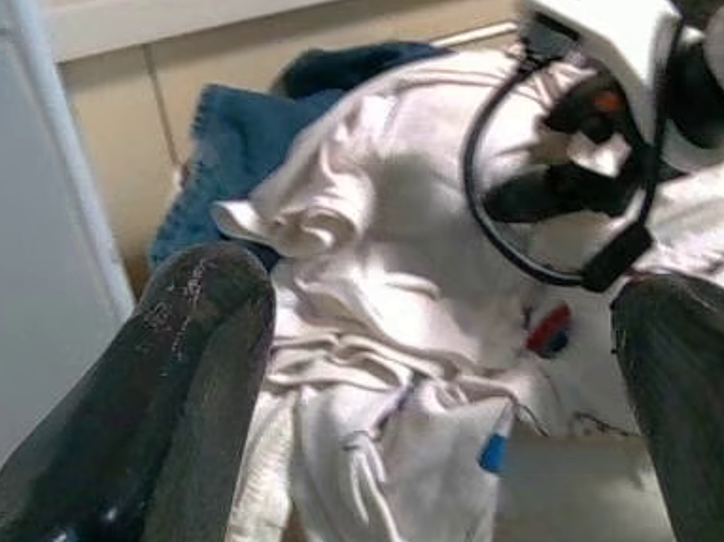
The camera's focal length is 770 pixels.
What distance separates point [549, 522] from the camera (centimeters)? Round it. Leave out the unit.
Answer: 31
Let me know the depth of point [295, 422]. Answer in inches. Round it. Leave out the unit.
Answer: 12
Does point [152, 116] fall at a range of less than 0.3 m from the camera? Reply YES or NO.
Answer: NO
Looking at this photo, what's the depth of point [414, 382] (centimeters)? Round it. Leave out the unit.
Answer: 30
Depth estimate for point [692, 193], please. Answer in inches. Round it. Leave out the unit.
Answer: 14
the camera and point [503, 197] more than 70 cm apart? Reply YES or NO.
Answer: NO
